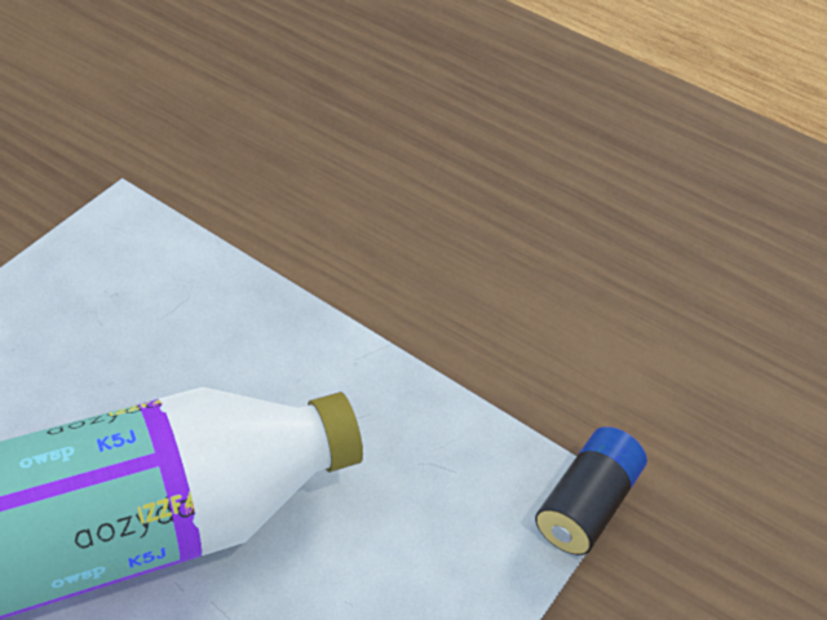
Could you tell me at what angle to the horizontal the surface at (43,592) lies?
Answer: 88 degrees
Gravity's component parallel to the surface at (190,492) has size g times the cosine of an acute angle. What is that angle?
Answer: 45 degrees
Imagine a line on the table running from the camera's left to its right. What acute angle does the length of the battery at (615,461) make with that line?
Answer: 56 degrees
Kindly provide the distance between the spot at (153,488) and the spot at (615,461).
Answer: 18.6 cm
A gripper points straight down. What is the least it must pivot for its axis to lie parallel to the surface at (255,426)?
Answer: 61 degrees
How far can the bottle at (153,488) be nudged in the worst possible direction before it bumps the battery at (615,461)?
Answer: 7.3 cm
